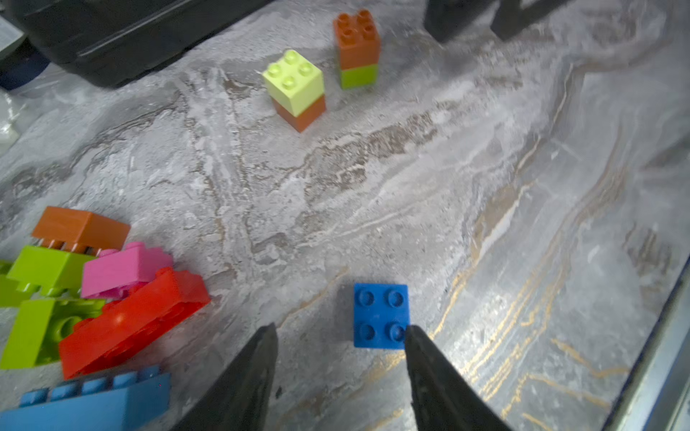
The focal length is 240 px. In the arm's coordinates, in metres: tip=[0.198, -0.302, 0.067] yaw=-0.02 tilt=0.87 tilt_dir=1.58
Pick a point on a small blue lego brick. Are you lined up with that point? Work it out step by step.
Small blue lego brick: at (381, 315)
Where the gripper would land if lowered straight down: (343, 329)
Offset right in the picture ≈ 0.021 m
Offset up in the picture ≈ 0.008 m
Picture right, in the arm's axes = (cos(yaw), sin(yaw)) = (cos(-0.02), sin(-0.02)) = (1.000, -0.020)
Picture up, in the arm's axes = (-sin(yaw), cos(yaw)) = (0.020, 1.000)
Move = offset right · picture right + offset up · picture up = 0.021 · (1.000, -0.020) + 0.008 · (0.020, 1.000) = (0.021, 0.008) m
Goal = tip + move = (0.198, -0.302) + (0.021, 0.008) = (0.219, -0.294) m
Distance to move = √(0.021² + 0.008²) = 0.022 m
Lined up (within 0.02 m)? 0.022 ≥ 0.02, so no
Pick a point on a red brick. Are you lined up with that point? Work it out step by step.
Red brick: at (130, 321)
Where the gripper would land if lowered straight down: (343, 329)
Offset right in the picture ≈ -0.113 m
Offset up in the picture ≈ 0.006 m
Picture right, in the arm's axes = (cos(yaw), sin(yaw)) = (cos(-0.02), sin(-0.02)) = (1.000, -0.020)
Picture up, in the arm's axes = (-sin(yaw), cos(yaw)) = (0.020, 1.000)
Move = offset right · picture right + offset up · picture up = -0.113 · (1.000, -0.020) + 0.006 · (0.020, 1.000) = (-0.113, 0.008) m
Goal = tip + move = (0.198, -0.302) + (-0.113, 0.008) = (0.085, -0.294) m
Distance to move = √((-0.113)² + 0.008²) = 0.113 m
Lined up (within 0.02 m)? 0.113 ≥ 0.02, so no
